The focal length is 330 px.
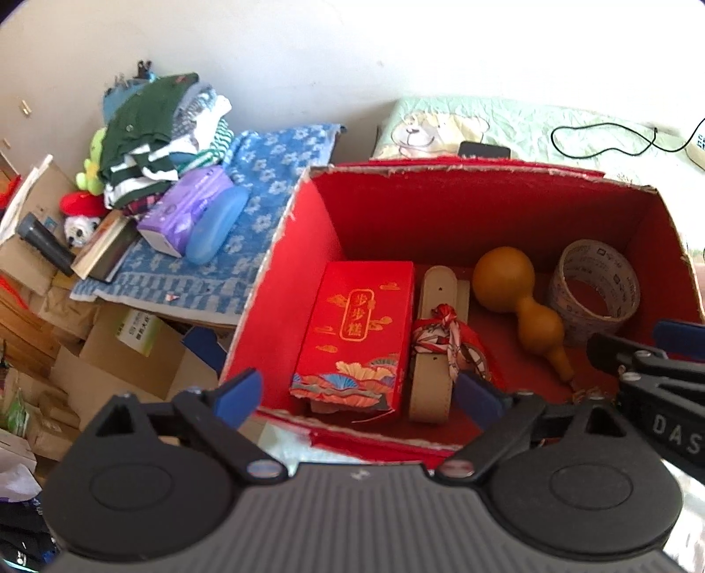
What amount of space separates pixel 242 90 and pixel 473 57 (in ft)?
1.478

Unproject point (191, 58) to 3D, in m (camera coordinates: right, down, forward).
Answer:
(-0.355, -0.484, 0.476)

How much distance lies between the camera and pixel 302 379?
0.736 feet

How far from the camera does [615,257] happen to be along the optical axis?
0.683 ft

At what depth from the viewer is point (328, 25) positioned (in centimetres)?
40.5

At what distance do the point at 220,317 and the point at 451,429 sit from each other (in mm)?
266

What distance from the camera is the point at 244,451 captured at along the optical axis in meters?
0.064

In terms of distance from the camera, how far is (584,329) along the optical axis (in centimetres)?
20.1

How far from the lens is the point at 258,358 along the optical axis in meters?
0.182

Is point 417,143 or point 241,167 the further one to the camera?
point 241,167

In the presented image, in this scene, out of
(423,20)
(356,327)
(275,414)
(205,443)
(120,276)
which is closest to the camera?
(205,443)

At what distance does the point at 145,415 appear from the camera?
0.071 m

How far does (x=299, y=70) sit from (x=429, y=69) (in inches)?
9.24

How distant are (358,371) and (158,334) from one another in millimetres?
1133

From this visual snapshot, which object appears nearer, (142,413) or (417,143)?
(142,413)

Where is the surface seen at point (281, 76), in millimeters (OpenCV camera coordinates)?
(-153, -410, 508)

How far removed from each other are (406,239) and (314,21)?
1.439ft

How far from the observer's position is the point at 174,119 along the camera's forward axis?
397 millimetres

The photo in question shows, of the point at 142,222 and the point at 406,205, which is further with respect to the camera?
the point at 142,222

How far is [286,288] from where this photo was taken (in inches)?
8.31

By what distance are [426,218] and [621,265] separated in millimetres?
171

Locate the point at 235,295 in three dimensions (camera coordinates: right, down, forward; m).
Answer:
(-0.144, 0.003, 0.352)

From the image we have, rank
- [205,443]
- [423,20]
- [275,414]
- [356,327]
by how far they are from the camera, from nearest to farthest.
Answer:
[205,443] → [275,414] → [356,327] → [423,20]
